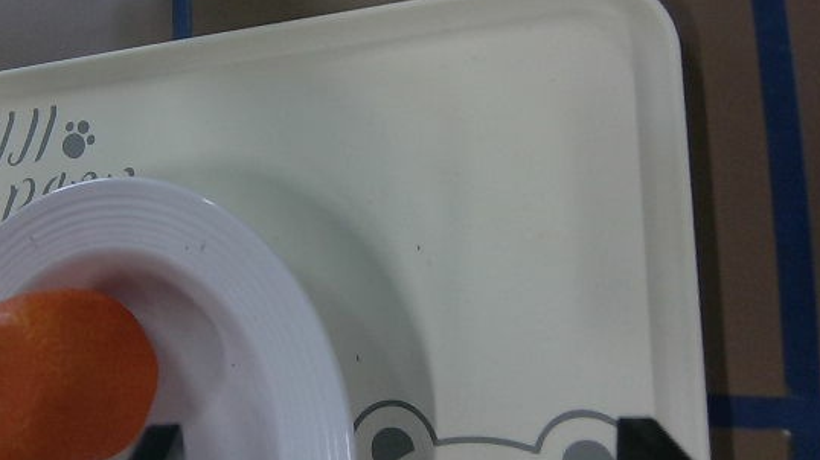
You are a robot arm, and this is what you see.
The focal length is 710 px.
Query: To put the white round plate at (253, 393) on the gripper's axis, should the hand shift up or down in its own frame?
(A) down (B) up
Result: A
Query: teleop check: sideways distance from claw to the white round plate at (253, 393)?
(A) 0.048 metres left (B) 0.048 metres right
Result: A
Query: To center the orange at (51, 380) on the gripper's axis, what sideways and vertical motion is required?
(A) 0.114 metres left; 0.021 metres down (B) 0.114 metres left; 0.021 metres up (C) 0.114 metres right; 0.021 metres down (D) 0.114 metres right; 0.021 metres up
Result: A
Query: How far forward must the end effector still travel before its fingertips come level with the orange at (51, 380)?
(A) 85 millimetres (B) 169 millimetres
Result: A
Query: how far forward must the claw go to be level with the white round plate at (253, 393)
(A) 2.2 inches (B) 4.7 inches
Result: B
